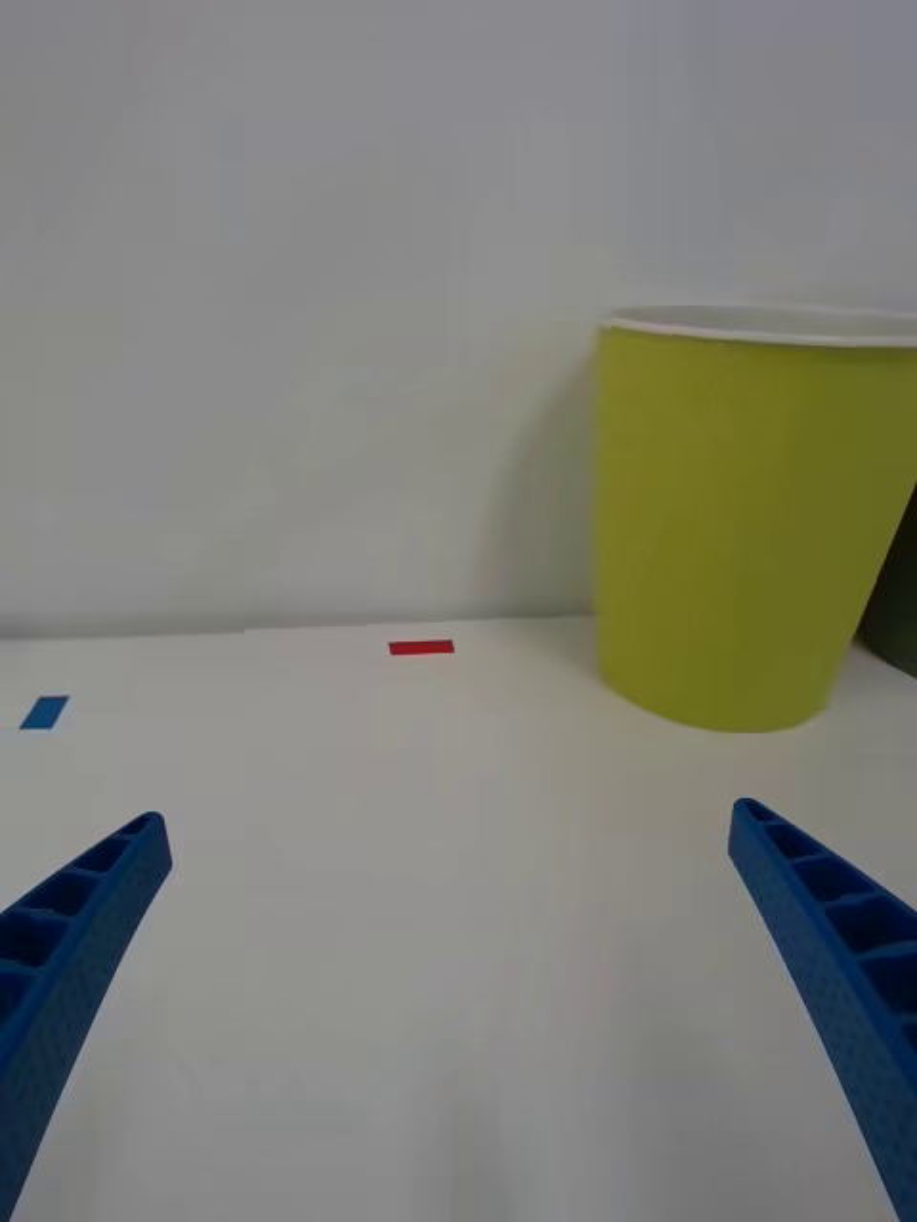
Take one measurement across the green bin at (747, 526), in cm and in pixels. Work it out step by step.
Physical size ~ 28.0 cm
Opposite edges: (755, 312), (755, 730)
Apparent size = 730 - 312 = 418 px
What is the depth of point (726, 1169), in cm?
23.8
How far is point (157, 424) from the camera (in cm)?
50.5
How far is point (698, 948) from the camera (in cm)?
31.3
